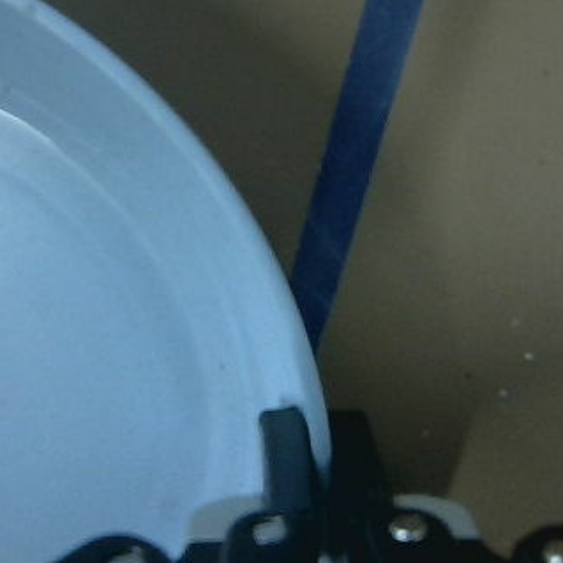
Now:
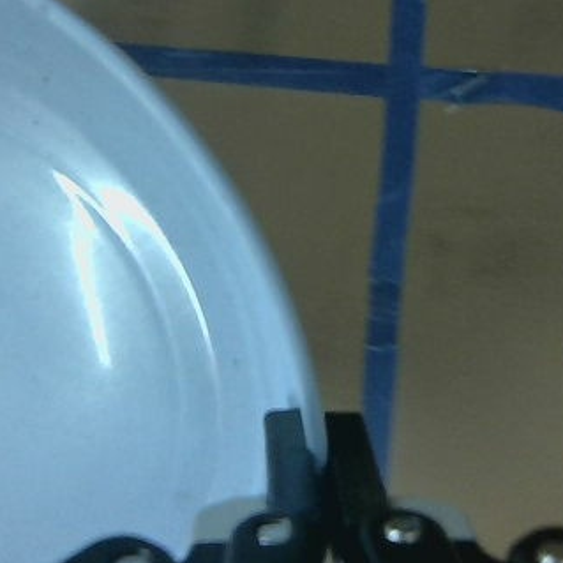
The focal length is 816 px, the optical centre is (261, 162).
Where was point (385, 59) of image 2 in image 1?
out of view
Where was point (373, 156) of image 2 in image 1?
out of view
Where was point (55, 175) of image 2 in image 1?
moved
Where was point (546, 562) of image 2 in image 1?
on the gripper
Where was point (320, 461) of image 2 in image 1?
on the gripper
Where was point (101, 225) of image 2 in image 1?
moved
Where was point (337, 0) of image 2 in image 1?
out of view
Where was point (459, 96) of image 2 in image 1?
out of view
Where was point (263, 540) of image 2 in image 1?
on the gripper
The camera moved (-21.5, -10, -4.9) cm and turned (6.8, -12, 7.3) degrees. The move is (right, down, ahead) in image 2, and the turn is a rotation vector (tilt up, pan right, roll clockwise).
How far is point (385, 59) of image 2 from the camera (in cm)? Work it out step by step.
In image 1: out of view, so can't triangulate
Estimated depth ≈ 23.9 cm
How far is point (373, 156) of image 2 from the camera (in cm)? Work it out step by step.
In image 1: out of view, so can't triangulate
Estimated depth ≈ 24.6 cm
